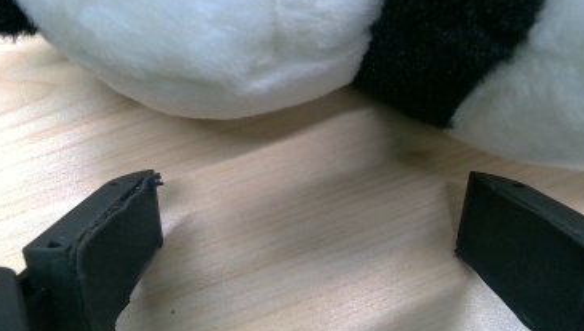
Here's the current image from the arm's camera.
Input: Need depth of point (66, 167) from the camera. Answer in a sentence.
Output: In camera coordinates, point (66, 167) has a depth of 11.0 cm.
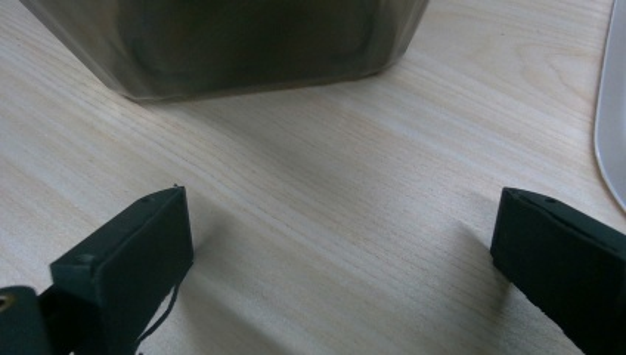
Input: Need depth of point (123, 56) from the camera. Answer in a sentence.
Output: In camera coordinates, point (123, 56) has a depth of 9.8 cm.
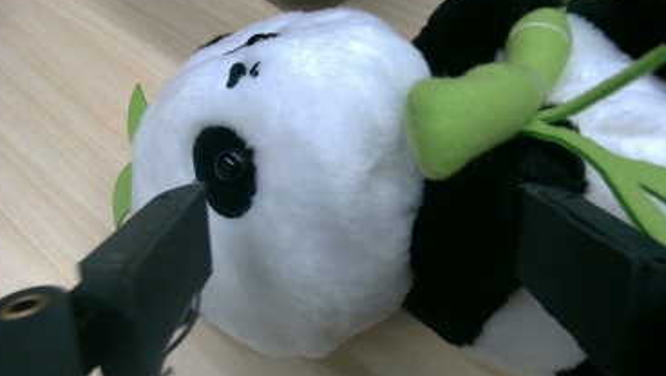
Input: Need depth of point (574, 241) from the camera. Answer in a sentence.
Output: In camera coordinates, point (574, 241) has a depth of 7.3 cm.
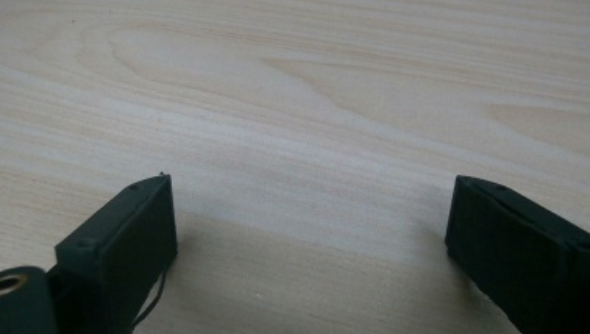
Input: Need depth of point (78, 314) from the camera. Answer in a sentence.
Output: In camera coordinates, point (78, 314) has a depth of 5.6 cm.
